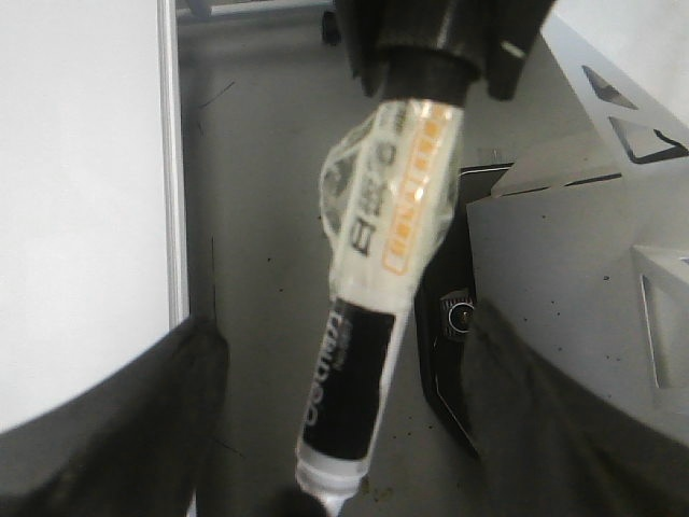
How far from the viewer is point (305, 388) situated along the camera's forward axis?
104.9 cm

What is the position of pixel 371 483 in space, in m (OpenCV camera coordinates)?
(0.051, 0.478, 1.023)

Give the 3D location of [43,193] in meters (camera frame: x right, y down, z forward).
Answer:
(-0.190, -0.026, 0.335)

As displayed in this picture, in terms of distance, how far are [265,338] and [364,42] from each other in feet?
3.303

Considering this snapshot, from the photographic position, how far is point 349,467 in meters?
0.100

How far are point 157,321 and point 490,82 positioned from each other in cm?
34.9

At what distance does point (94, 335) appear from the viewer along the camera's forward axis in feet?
1.152

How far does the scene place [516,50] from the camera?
3.69 inches

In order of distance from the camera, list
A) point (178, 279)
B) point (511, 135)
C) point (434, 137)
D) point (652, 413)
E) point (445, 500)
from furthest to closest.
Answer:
point (511, 135) → point (445, 500) → point (652, 413) → point (178, 279) → point (434, 137)

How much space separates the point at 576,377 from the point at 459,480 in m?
0.510

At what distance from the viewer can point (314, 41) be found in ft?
3.716

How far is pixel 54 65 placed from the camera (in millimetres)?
350

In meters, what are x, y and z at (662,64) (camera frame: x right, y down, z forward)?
(0.220, -0.118, 0.369)

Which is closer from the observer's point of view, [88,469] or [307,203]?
[88,469]

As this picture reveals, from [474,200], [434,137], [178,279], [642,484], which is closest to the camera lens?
[642,484]

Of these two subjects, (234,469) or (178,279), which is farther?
(234,469)

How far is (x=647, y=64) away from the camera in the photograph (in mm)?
369

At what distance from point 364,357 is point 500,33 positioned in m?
0.062

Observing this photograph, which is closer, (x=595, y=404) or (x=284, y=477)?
(x=595, y=404)

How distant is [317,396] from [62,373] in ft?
0.955

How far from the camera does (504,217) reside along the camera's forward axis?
759mm

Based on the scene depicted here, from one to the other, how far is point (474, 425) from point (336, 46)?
1.111 m

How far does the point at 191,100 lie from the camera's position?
112.8 cm
